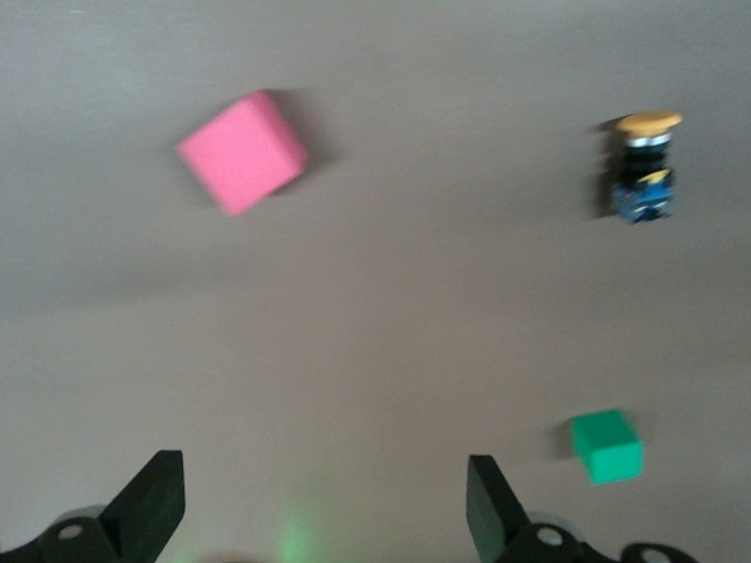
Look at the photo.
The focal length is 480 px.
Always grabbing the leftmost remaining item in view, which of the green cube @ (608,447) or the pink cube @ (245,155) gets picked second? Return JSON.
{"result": "the green cube"}
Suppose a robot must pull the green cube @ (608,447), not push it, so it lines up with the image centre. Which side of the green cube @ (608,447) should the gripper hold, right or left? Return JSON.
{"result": "left"}
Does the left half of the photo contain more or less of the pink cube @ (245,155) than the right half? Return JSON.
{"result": "more"}
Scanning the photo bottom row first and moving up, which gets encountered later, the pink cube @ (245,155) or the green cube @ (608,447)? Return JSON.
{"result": "the pink cube"}
